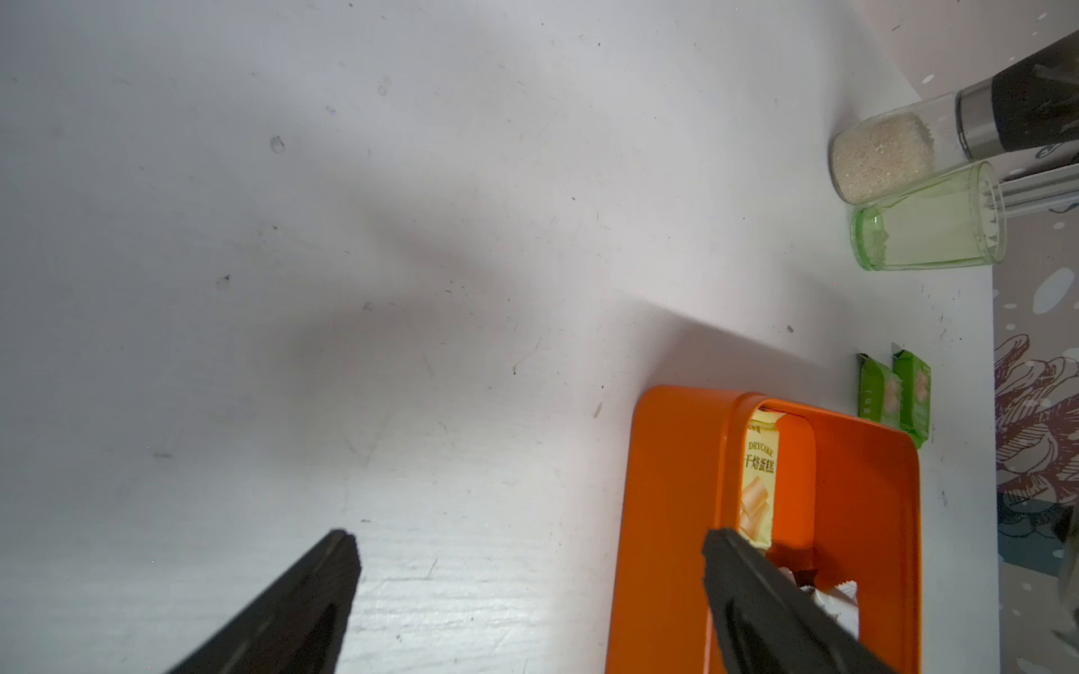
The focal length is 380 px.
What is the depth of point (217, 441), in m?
0.12
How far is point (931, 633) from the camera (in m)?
0.37
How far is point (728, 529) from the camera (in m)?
0.09
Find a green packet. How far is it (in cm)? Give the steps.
Position in the image: (912, 370)
Endpoints: (910, 352), (920, 447)
Size in pixels = √((920 − 910)² + (447 − 352)²) = 96 px
True size ≈ 8.6 cm
Distance = focal length × true size / size in pixels = 380 × 8.6 / 96 = 34.0 cm
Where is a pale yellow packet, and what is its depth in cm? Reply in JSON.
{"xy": [762, 433], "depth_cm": 22.8}
